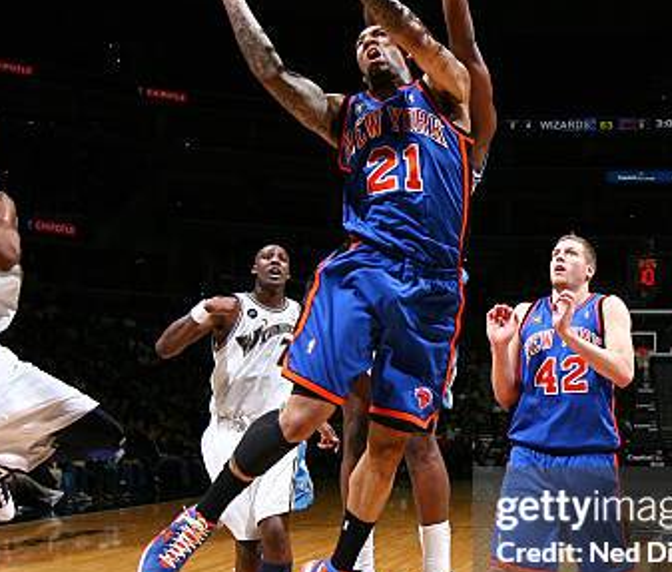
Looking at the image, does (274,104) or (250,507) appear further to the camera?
(274,104)

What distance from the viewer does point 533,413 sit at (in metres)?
5.46

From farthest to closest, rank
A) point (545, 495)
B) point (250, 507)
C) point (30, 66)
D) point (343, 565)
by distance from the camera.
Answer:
point (30, 66)
point (250, 507)
point (545, 495)
point (343, 565)

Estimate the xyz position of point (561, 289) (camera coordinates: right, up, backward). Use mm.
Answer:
(953, -17, -5300)

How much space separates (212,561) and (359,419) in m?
8.15

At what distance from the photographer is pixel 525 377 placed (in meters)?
5.52

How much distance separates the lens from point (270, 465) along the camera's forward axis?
409cm

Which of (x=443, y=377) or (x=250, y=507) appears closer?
(x=443, y=377)

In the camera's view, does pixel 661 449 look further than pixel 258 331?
Yes

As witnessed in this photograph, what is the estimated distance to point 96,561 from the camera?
11.6 metres

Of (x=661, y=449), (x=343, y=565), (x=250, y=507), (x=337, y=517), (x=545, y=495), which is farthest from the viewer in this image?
(x=337, y=517)

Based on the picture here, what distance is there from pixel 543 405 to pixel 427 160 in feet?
5.42

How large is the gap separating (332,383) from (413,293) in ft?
1.32

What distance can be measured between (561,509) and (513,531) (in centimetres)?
25

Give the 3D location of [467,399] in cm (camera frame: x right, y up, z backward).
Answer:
(283, -244, -2685)

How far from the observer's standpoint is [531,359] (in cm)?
549

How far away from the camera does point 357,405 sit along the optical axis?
4572 millimetres

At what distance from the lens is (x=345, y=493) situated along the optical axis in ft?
14.3

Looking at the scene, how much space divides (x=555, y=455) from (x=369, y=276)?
1.69 m

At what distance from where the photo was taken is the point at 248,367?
6.38m

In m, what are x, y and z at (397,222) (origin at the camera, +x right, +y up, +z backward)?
(0.20, 0.21, -4.17)

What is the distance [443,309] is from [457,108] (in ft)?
2.30

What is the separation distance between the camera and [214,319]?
20.2 ft
